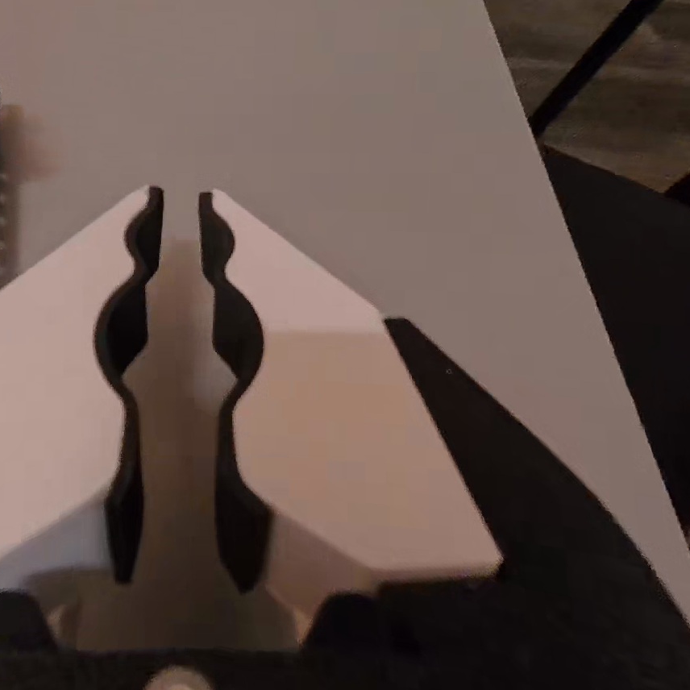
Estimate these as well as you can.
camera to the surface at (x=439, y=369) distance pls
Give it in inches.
Maybe 3.7 in.

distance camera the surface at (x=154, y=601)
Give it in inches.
5.9 in.

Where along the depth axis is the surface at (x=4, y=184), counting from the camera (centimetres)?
About 17.1 cm.

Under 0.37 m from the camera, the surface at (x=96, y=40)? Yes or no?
yes

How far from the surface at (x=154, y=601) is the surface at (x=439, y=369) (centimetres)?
My estimate is 9.6 cm.

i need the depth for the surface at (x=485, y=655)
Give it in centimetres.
It's about 6.6 cm away.

